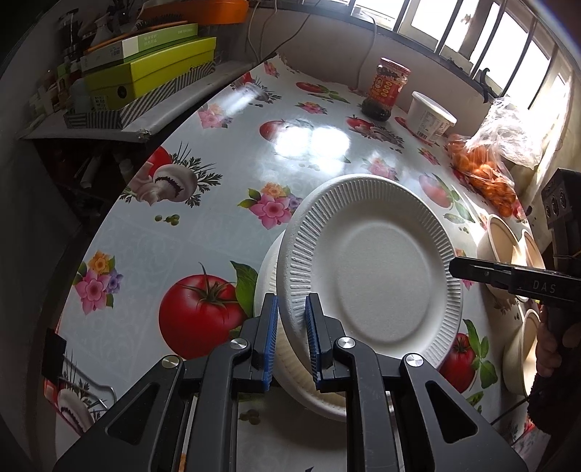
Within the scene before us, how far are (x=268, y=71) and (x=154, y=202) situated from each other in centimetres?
40.0

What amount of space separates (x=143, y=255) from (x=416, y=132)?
537 millimetres

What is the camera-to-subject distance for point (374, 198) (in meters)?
0.17

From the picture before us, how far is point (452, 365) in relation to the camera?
15.2 centimetres

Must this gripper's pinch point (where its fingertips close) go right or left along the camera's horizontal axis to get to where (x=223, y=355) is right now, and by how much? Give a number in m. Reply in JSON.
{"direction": "left", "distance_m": 0.023}

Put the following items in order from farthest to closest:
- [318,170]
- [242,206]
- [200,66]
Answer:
[200,66] > [318,170] > [242,206]

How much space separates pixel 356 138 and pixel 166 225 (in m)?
0.30

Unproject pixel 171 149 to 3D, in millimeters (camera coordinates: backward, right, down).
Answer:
(-216, -136, -109)

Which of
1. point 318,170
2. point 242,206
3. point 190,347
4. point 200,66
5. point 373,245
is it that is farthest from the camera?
point 200,66

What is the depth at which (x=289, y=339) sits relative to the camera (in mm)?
115

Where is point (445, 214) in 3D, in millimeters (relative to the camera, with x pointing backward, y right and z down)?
(-267, 229, -43)

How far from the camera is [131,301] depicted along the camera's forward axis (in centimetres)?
13.9

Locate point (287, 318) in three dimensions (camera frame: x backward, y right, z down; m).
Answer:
(-0.117, -0.001, 0.041)

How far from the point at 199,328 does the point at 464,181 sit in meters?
0.53

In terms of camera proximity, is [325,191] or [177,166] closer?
[325,191]

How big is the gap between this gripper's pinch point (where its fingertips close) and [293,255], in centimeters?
2.8

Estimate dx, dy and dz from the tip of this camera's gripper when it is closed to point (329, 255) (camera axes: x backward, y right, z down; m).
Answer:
(-0.019, 0.027, -0.027)

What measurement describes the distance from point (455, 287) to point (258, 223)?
189 mm

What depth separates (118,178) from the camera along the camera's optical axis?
520mm

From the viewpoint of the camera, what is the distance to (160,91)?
0.941 ft

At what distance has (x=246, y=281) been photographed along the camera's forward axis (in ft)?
0.55

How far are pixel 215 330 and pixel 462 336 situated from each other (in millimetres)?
244

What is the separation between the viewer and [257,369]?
0.229 ft

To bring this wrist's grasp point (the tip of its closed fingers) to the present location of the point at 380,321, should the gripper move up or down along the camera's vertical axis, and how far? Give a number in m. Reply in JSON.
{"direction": "down", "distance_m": 0.020}

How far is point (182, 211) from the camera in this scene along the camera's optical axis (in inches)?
7.46

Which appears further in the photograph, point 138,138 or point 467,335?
point 138,138

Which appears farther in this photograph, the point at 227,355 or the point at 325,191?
the point at 325,191
